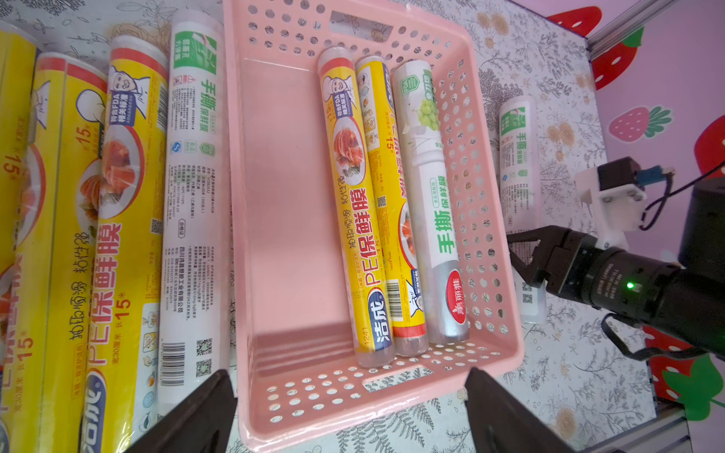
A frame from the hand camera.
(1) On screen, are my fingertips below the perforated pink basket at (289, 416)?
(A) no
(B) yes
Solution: (A) no
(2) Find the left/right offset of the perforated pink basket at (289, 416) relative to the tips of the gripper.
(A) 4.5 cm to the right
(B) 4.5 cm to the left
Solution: (B) 4.5 cm to the left
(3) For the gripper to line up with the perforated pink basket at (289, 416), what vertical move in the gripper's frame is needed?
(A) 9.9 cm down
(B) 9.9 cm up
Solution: (A) 9.9 cm down
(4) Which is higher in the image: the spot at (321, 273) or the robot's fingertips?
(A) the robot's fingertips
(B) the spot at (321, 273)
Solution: (B) the spot at (321, 273)
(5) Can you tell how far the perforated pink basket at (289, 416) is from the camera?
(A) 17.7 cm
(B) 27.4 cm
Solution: (A) 17.7 cm
